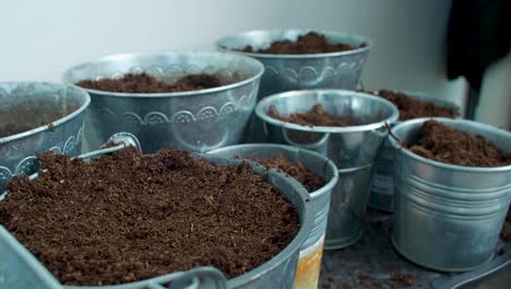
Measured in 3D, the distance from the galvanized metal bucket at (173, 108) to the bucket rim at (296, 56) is 9 inches.
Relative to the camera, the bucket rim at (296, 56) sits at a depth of 40 inches.
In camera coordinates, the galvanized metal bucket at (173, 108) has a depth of 34 inches.
